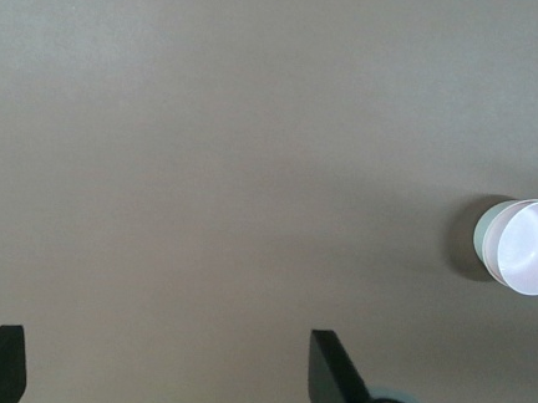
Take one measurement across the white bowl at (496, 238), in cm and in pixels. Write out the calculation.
Actual size ≈ 12.2 cm
Edges: (528, 199), (528, 295)
Size in the image = 295 − 199 = 96 px
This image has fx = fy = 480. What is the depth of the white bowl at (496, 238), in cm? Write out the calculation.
Depth = focal length × actual size / size in the image = 480 × 12.2 / 96 = 61.0 cm
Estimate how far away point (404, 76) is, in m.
0.62
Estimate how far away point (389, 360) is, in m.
0.67
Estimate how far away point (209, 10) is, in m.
0.62
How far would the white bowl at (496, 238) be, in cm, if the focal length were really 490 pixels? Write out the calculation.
Depth = focal length × actual size / size in the image = 490 × 12.2 / 96 = 62.3 cm
